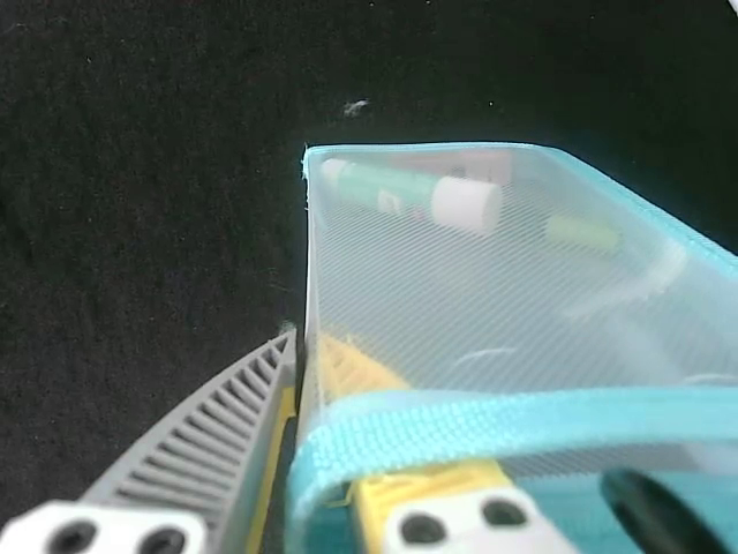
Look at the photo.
Could you estimate how far point (242, 110) is from the camera? (Unit: centimeters) Just the number.
27.4
ok so point (191, 441) and point (685, 72), which one is further away from the camera in this shot
point (685, 72)
From the camera, how far is point (115, 28)? (Unit: centimeters) Just the number.
27.1
How far away does point (188, 115) sit from the point where this was shot? (Unit: centimeters) Just the number.
27.4
How far is point (429, 76) from where the picture was taken? (Unit: centimeters) Just the number.
27.4
